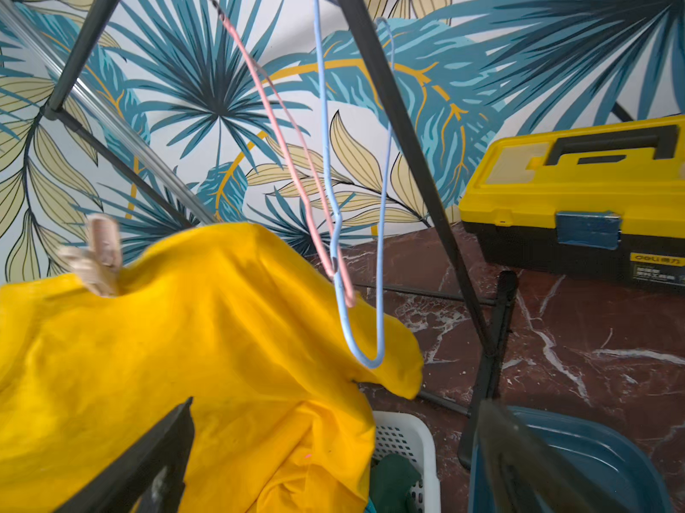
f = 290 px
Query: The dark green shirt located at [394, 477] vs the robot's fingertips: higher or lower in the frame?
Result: The dark green shirt located at [394, 477] is lower in the frame.
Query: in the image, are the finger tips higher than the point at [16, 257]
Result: Nope.
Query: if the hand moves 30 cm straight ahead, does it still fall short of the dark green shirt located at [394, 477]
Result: Nope
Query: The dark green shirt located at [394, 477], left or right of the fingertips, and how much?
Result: 0.078 m to the right or so.
